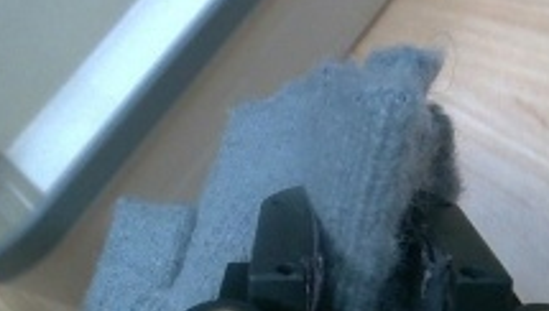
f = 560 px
From the camera's point of view, which is nearer: the spot at pixel (435, 212) or the spot at pixel (159, 115)?
(A) the spot at pixel (159, 115) (B) the spot at pixel (435, 212)
Answer: B
Estimate the distance from the camera to the spot at pixel (243, 304).
(A) 3 in (B) 5 in (C) 8 in (D) 2 in
Answer: A
Estimate the real-world distance between the spot at pixel (8, 14) and the spot at pixel (320, 304).
(A) 8 in (B) 12 in (C) 5 in
Answer: B
Which is nearer to the camera, would you say: the spot at pixel (348, 31) or the spot at pixel (264, 240)?
(A) the spot at pixel (264, 240) (B) the spot at pixel (348, 31)
Answer: A
Kindly provide the distance between the spot at pixel (264, 240) and the spot at pixel (348, 31).
(A) 69 in (B) 34 in (C) 17 in (D) 8 in
Answer: D
Does the camera see the spot at pixel (8, 14) at a greater distance than the spot at pixel (320, 304)?
(A) Yes (B) No
Answer: A
